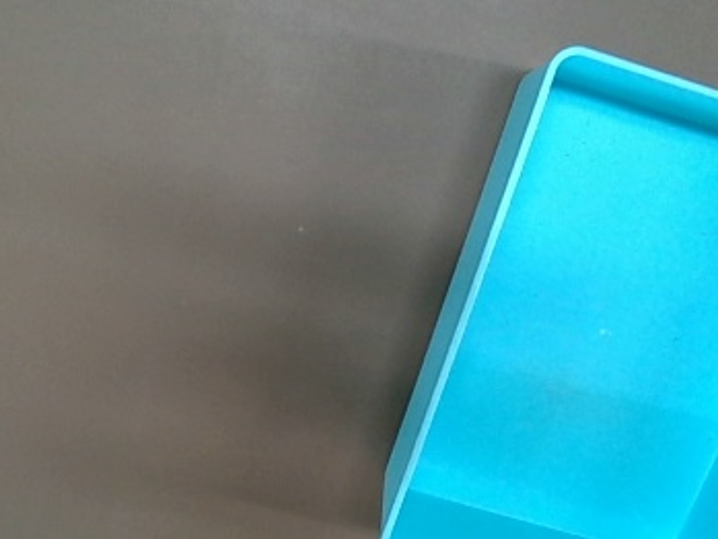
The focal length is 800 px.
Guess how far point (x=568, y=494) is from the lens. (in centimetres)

Approximately 57.0 cm.

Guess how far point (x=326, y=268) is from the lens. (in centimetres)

Approximately 53.3 cm.

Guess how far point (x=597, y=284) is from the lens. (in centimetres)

Approximately 53.7 cm.

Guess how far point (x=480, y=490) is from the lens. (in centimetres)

Approximately 56.9 cm.

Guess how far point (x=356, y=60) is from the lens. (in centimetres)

Approximately 50.3 cm.

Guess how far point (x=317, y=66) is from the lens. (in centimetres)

Approximately 50.3 cm.

